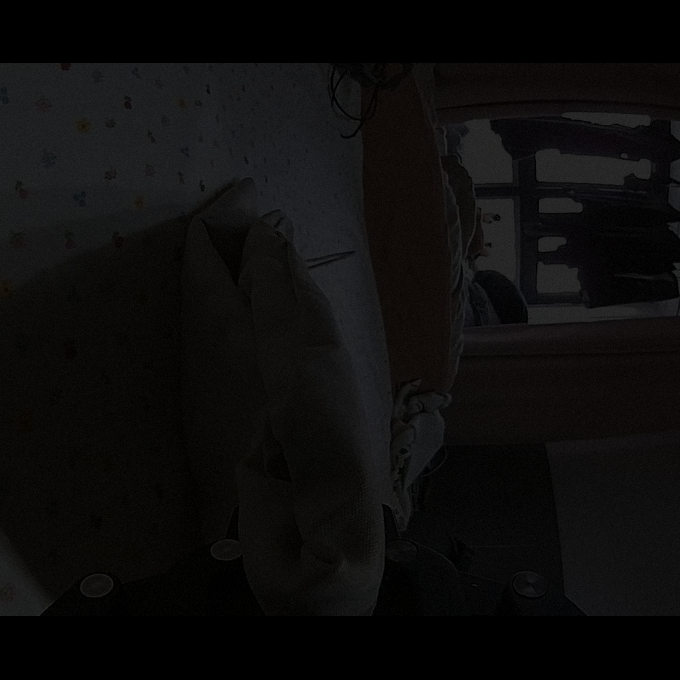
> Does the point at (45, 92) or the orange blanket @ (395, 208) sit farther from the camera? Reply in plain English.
The orange blanket @ (395, 208) is more distant.
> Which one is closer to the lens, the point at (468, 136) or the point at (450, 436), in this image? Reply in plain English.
The closer one is the point at (468, 136).
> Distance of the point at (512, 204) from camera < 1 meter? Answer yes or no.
No.
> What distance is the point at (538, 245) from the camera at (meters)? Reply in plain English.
It's roughly 2.17 meters from the lens.
